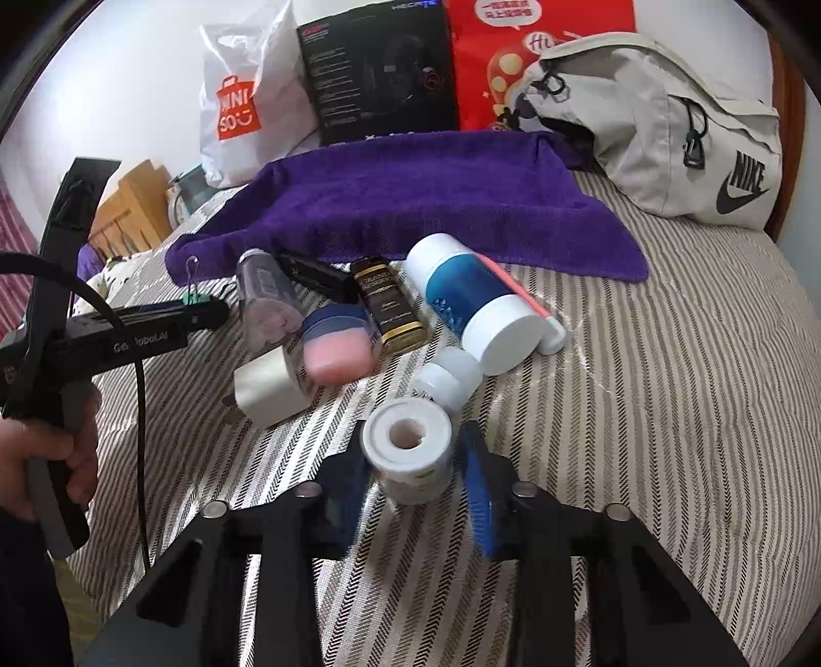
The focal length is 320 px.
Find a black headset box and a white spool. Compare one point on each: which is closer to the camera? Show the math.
Black headset box: pixel (377, 82), depth ≈ 30.9 cm
White spool: pixel (406, 436), depth ≈ 10.4 cm
Comparison: 10.4 < 30.9
Answer: white spool
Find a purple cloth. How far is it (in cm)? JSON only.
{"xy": [500, 191], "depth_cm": 25.0}
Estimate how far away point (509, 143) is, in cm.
28.3
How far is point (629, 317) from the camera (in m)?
0.151
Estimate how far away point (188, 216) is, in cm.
47.3
